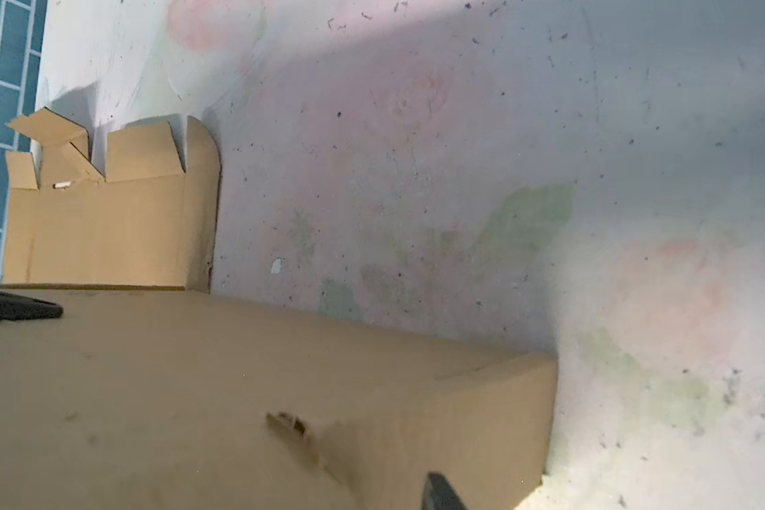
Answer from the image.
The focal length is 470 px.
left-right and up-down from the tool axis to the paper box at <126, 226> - left by 193 millimeters, down by 122 millimeters
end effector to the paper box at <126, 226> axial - 370 millimeters
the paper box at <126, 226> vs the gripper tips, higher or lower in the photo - higher
